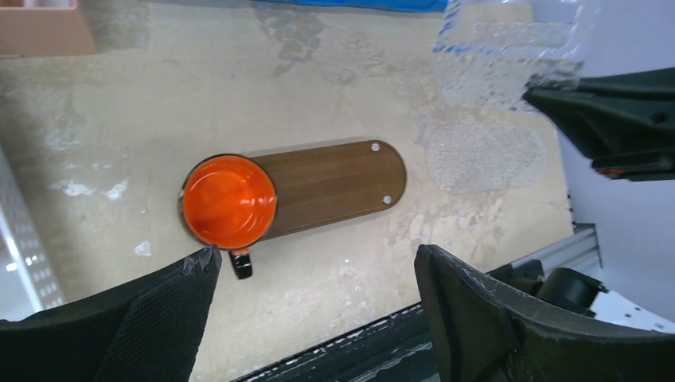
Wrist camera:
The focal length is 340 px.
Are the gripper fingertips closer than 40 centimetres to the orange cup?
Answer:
Yes.
